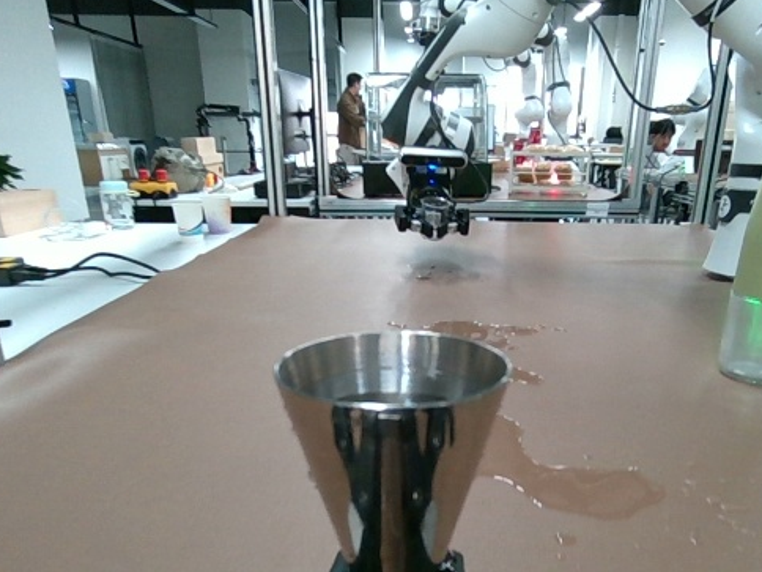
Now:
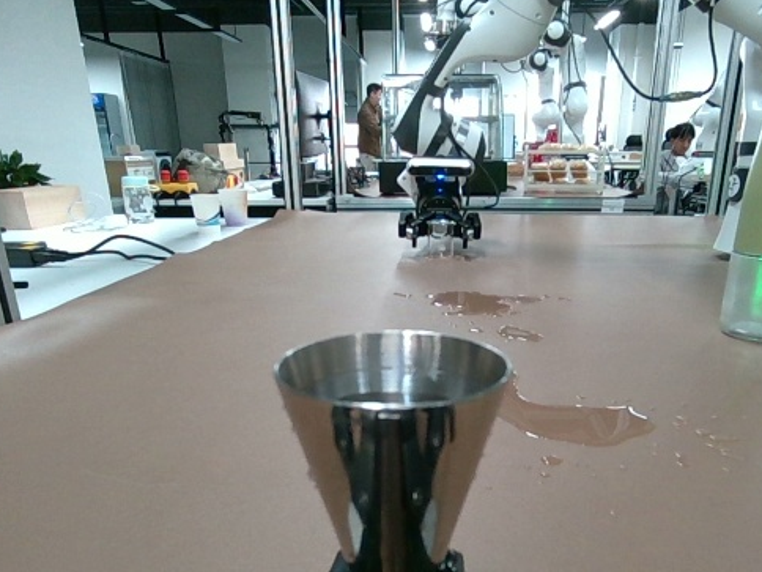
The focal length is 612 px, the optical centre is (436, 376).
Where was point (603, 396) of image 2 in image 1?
[609, 454]
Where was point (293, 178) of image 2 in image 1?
[277, 181]
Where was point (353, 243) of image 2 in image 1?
[341, 258]
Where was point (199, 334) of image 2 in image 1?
[192, 377]
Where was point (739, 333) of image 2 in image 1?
[737, 374]
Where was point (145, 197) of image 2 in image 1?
[124, 203]
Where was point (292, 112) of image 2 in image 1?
[275, 116]
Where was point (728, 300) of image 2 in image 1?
[726, 340]
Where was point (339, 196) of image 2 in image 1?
[322, 197]
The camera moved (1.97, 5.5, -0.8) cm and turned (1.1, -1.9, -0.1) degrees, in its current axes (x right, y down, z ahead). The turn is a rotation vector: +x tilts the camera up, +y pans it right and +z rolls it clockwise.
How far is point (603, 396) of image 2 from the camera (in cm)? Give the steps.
Same point in image 1: (609, 454)
Lens distortion: small
Without the rotation = (609, 454) rotated by (-1.1, 1.9, 0.1) degrees = (631, 467)
Shift in y = 467 - 396 = 71 px
Pixels from centre = 467 - 376 = 91 px
Depth = (focal length · move down - pixels from centre · move ahead) / shift = (612 · 5.5 - 91 · (-0.8)) / 71 = (3366 - (-72.8)) / 71 = 3438.8 / 71 = 48.4 cm
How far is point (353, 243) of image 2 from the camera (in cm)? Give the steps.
Same point in image 1: (341, 258)
Lens distortion: small
Without the rotation = (341, 258) rotated by (-1.1, 1.9, 0.1) degrees = (362, 271)
Shift in y = 271 - 243 = 28 px
Pixels from centre = 271 - 376 = -105 px
Depth = (focal length · move down - pixels from centre · move ahead) / shift = (612 · 5.5 - (-105) · (-0.8)) / 28 = (3366 - 84) / 28 = 3282 / 28 = 117.2 cm
